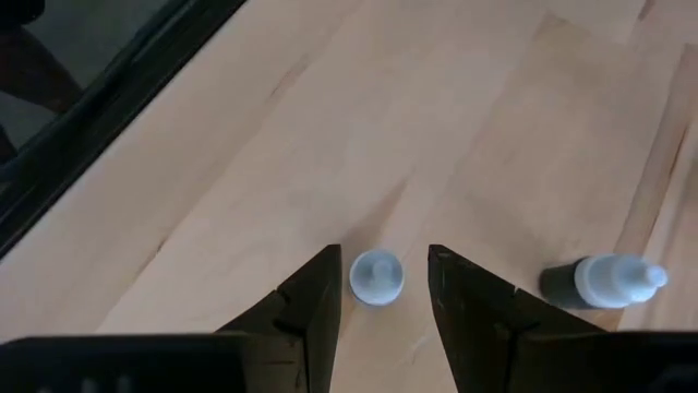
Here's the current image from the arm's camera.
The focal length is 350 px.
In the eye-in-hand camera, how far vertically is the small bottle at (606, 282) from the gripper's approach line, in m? 0.010 m down
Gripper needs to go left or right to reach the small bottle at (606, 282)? right
